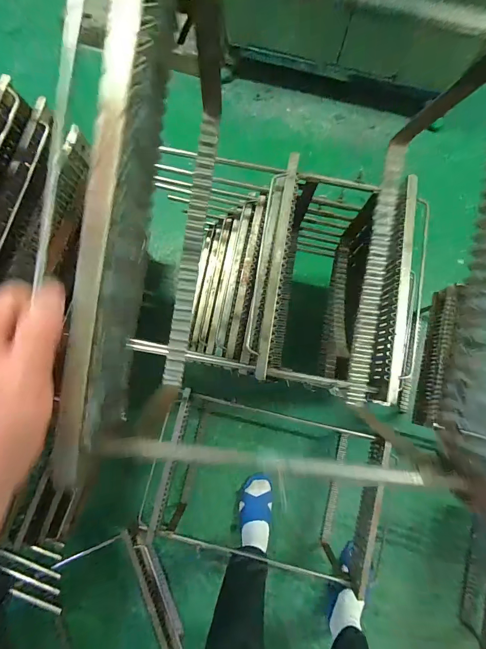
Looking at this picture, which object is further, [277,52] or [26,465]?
[277,52]

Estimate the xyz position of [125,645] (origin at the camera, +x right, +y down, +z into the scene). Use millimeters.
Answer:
(-368, 1007, 1050)

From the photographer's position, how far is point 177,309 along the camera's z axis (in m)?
0.451

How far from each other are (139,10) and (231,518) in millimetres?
1229

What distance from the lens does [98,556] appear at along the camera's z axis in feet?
3.565

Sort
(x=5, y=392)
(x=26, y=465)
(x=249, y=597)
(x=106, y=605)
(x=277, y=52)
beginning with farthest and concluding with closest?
(x=277, y=52), (x=106, y=605), (x=249, y=597), (x=26, y=465), (x=5, y=392)

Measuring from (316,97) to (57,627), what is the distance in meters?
1.988

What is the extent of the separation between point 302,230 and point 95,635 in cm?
134.9

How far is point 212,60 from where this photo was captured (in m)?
1.182

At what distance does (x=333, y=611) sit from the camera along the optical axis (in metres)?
1.038

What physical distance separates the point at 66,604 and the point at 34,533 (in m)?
0.385

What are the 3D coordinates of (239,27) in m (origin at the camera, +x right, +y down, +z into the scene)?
(-0.011, -1.001, 1.129)

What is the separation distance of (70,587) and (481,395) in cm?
128.1

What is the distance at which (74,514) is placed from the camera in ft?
2.921

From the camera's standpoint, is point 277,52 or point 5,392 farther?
point 277,52

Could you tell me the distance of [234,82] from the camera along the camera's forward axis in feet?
4.195

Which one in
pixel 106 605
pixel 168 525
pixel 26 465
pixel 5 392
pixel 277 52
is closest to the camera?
pixel 5 392

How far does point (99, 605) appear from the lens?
41.58 inches

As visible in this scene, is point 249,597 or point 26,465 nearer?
point 26,465

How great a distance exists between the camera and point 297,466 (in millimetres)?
1131

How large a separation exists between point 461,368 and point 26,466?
37.5 cm

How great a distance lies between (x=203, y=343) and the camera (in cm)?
82.4

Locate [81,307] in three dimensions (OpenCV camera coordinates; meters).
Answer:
(-0.113, -0.012, 0.235)
